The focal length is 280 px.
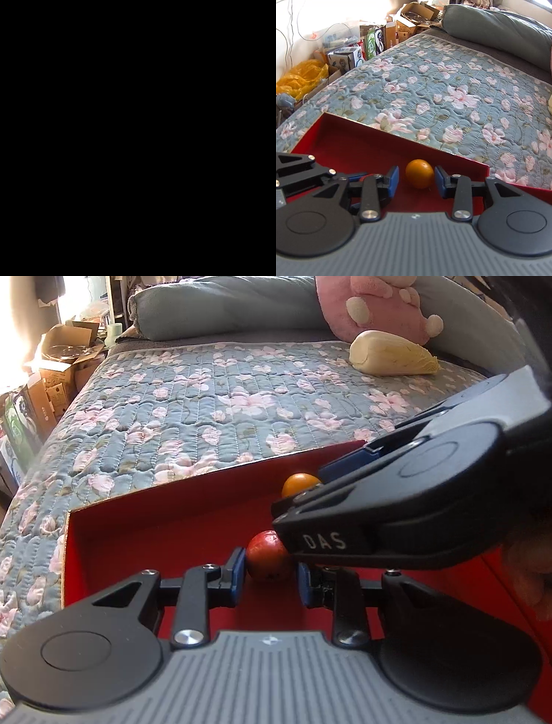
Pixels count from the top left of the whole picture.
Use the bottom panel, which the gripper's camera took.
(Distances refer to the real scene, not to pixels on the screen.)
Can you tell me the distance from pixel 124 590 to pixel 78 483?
18.9 cm

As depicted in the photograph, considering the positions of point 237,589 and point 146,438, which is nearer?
point 237,589

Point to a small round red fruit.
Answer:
(269, 556)

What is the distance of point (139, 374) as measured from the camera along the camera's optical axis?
1.248 feet

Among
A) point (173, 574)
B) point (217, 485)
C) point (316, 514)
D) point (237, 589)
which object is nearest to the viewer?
point (316, 514)

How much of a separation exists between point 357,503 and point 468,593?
158 millimetres

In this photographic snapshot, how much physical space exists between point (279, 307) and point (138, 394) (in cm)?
43.3

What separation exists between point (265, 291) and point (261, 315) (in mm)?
69

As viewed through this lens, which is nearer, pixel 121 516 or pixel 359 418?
pixel 121 516

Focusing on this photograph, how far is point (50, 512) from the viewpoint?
0.183 m

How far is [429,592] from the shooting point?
0.259 ft

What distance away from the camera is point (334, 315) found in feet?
1.657

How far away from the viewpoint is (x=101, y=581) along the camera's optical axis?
14.7 cm

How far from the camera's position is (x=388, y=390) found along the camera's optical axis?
384 millimetres

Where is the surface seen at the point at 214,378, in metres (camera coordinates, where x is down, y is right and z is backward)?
(-0.176, -0.090, -0.370)

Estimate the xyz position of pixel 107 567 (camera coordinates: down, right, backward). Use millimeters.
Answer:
(46, -110, -154)

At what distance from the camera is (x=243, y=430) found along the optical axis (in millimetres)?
278

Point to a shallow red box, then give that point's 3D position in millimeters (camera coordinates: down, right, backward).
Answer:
[160,524], at (18, -81, -182)

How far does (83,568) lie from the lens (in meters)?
0.145
